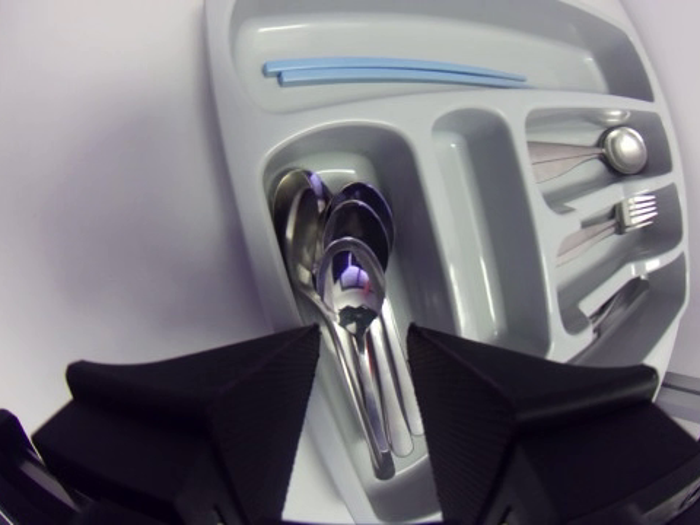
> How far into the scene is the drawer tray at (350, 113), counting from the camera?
0.112 meters
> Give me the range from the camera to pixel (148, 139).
0.123 meters
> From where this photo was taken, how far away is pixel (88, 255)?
0.116 meters
